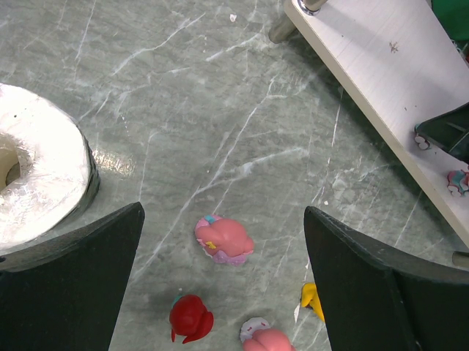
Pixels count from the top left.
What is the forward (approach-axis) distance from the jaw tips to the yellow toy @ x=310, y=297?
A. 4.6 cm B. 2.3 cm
B

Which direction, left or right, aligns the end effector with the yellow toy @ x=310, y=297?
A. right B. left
A

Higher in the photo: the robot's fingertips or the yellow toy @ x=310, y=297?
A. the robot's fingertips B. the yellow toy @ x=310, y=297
A

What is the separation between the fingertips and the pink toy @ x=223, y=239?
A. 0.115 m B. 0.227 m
A

